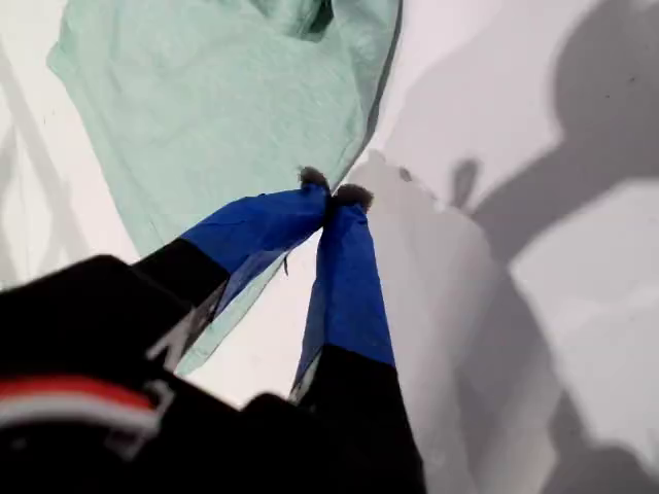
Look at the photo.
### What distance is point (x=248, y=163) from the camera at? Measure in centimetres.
~26 centimetres.

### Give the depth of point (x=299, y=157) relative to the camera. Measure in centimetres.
~24 centimetres.

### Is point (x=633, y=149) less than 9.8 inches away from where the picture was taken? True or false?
True.

